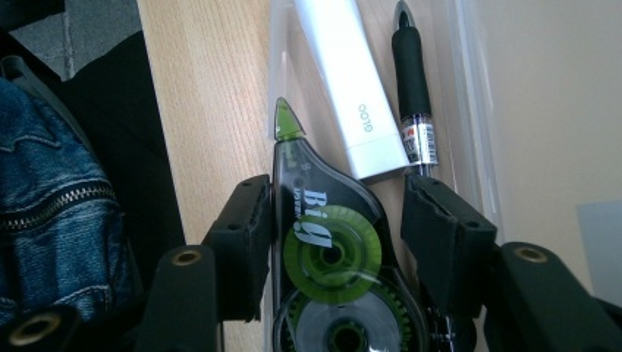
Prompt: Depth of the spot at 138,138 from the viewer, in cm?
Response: 22.9 cm

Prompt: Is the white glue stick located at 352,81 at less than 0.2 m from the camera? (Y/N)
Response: Y

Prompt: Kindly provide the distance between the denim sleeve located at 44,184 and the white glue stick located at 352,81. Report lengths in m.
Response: 0.187 m

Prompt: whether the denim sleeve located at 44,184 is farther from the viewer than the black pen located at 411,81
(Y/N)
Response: Y

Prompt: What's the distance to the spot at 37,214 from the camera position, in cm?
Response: 17.6 cm

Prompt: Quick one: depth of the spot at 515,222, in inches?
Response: 4.6 in

